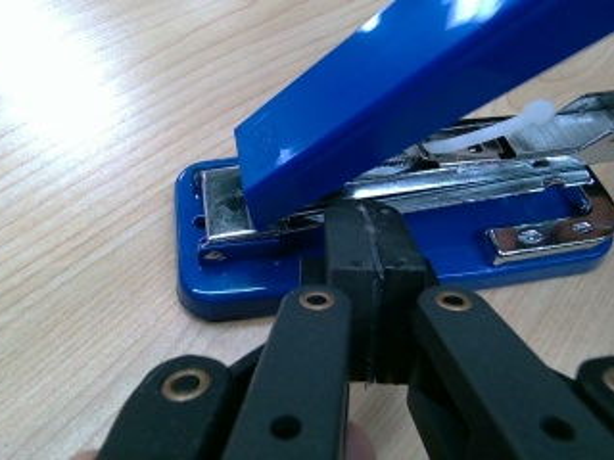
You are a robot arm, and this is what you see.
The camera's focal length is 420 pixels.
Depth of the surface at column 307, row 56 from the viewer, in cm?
I'd estimate 18.3 cm.
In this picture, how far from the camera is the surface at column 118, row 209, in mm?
The surface at column 118, row 209 sits about 131 mm away.
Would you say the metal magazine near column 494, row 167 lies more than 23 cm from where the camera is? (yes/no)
no
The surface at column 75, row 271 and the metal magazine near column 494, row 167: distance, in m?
Looks like 0.120 m.
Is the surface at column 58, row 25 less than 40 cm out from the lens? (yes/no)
yes
